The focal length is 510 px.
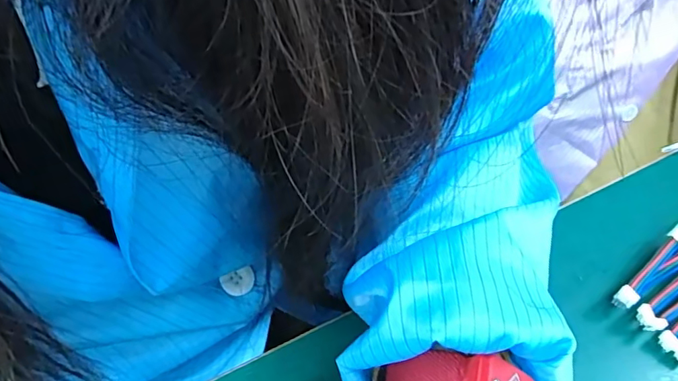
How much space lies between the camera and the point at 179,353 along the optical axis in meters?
0.271

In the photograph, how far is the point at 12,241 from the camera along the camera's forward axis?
0.511 ft

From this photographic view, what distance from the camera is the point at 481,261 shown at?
7.98 inches

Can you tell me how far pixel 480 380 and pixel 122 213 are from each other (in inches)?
5.56

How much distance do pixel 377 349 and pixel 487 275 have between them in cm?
5.2

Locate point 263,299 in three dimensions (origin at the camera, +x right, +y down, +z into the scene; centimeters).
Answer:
(-4.2, 6.2, 28.5)

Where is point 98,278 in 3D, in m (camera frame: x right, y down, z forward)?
(-0.086, 0.032, 0.185)

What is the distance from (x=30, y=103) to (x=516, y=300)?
188 mm

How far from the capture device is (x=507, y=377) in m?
0.192

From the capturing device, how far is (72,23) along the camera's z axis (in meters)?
0.133

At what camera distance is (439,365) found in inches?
7.78

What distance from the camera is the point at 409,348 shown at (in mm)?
187

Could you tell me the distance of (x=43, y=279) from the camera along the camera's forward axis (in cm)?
17.2

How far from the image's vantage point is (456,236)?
21.0cm

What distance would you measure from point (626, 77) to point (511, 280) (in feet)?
1.904

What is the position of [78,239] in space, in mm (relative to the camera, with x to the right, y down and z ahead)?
(-85, 17, 170)
